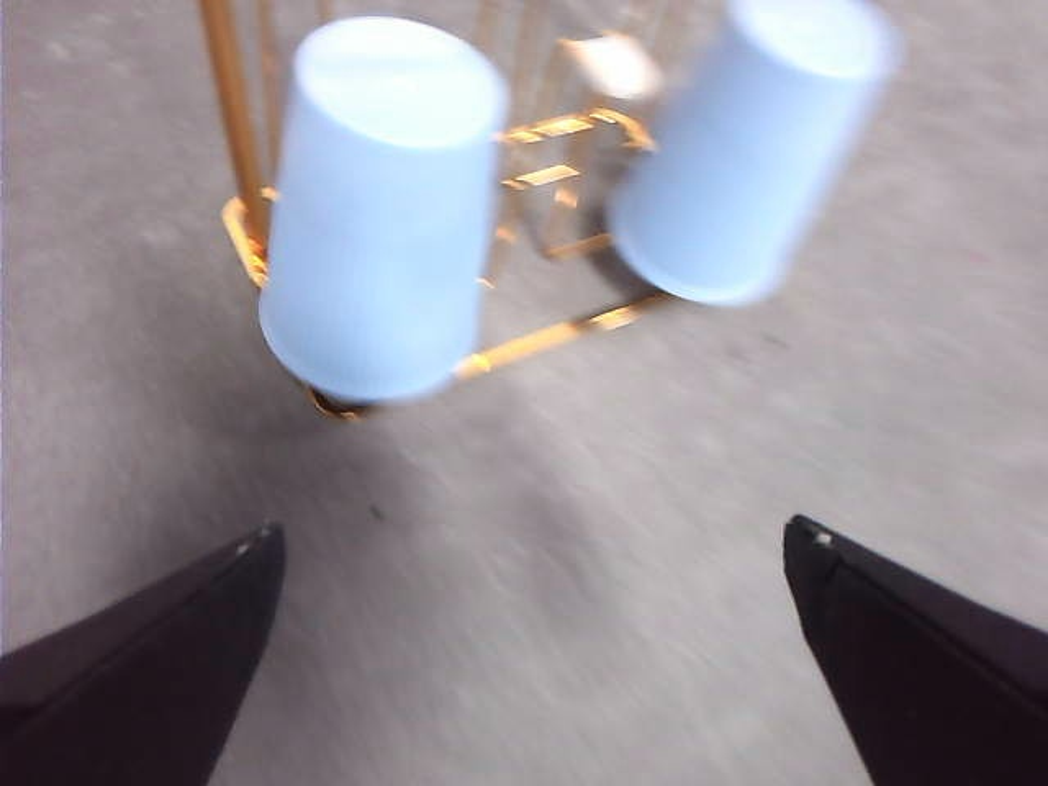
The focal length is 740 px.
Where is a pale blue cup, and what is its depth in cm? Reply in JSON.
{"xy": [387, 180], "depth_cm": 20.8}
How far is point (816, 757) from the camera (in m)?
0.292
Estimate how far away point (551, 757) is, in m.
0.274
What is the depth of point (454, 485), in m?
0.317
